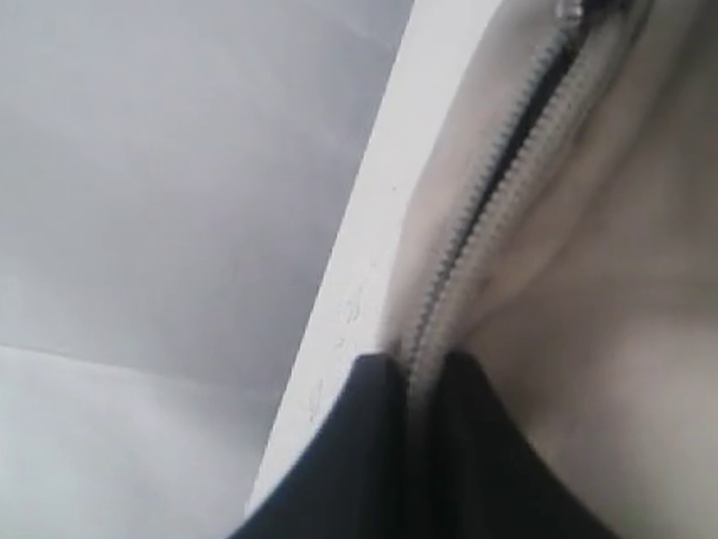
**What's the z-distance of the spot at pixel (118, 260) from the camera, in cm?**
44.5

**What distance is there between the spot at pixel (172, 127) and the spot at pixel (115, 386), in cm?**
14.3

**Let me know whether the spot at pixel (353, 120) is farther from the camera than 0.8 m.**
no

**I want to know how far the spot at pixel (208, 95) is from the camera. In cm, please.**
44.7

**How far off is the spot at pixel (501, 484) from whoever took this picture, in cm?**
8.4

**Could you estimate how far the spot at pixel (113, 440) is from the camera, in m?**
0.472

